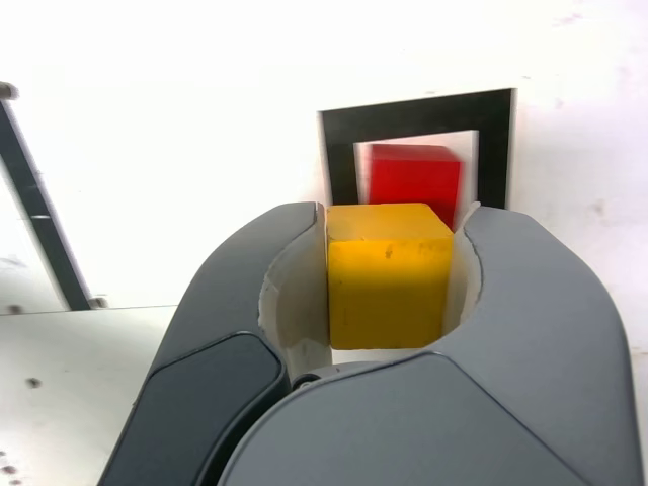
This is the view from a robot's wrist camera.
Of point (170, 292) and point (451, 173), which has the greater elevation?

Point (451, 173).

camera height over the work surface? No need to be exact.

214 mm.

